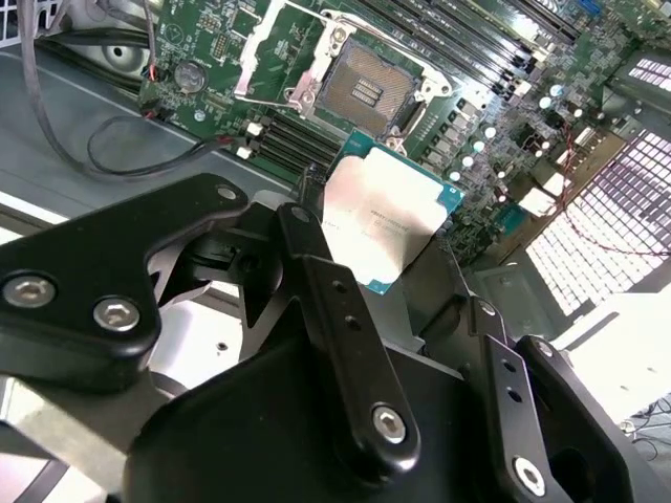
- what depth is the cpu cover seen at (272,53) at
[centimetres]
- 28.0 centimetres
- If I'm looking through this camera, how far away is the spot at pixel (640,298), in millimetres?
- 217 millimetres
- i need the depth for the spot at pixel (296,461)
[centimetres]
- 6.0 centimetres
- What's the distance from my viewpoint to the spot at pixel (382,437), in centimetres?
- 6.1 centimetres
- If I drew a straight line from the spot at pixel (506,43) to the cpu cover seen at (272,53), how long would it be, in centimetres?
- 15.6 centimetres
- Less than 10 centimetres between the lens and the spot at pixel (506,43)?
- nope
